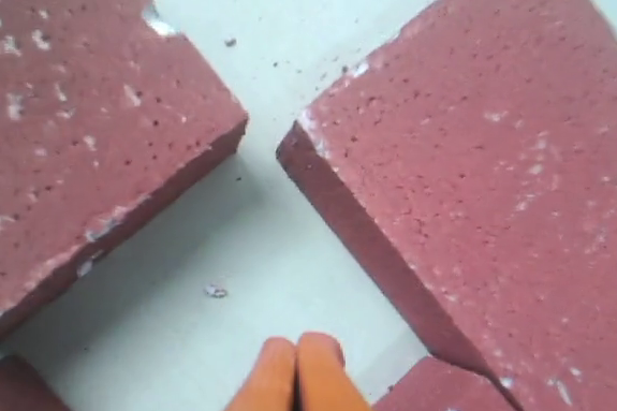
1. How far apart sideways are the gripper tips and the brick near column 93, row 117, and in what direction?
0.061 m left
2. In the end effector's frame, what's the up/down move from the current aim to the brick near column 93, row 117?
0.049 m up
3. How far forward along the gripper's axis does the brick near column 93, row 117 sit relative to the gripper's fingertips?
roughly 0.060 m
